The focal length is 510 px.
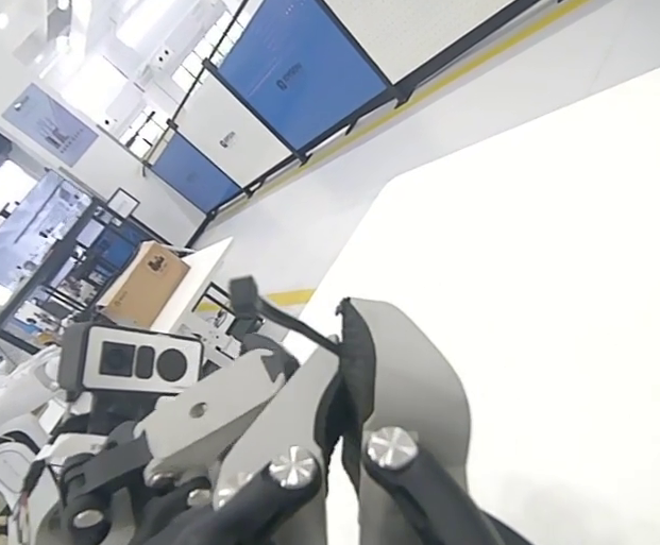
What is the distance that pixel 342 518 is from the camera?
0.350 metres

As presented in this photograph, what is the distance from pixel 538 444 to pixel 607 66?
5.805 ft

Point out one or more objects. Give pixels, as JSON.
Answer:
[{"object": "zip tie", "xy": [291, 325]}]

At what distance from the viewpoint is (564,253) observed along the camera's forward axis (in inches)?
14.35

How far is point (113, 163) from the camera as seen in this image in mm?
4947

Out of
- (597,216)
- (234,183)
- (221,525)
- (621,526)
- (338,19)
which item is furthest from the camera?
(234,183)

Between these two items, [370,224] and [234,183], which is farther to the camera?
[234,183]

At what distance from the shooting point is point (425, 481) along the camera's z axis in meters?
0.079

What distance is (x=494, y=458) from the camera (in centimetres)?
28.7

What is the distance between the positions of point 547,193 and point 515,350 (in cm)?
16.6

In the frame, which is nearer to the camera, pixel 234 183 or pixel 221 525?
pixel 221 525

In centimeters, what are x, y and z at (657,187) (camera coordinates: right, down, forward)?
(23.3, -5.7, 33.7)

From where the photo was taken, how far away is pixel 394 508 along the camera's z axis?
0.262 feet

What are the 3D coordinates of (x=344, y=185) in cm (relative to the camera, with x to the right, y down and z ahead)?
(11.9, -47.4, 287.2)

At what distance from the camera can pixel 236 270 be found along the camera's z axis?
3.534 meters

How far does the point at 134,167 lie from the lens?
4.968 meters

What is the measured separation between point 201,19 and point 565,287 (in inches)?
223.51

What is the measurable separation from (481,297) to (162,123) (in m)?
5.320
